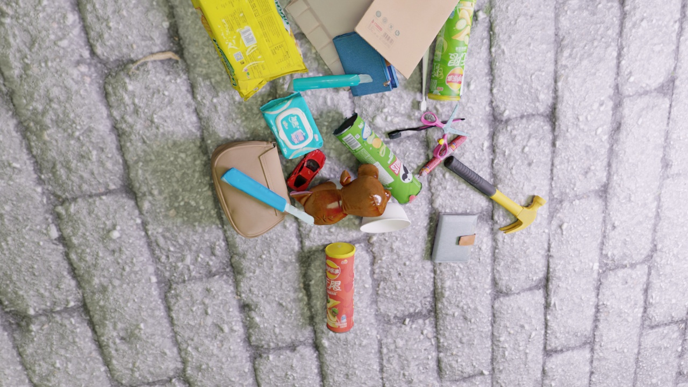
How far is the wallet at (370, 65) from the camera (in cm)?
99.9
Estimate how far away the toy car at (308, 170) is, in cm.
109.7
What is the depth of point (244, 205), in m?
1.000
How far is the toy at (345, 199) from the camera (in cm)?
107.9
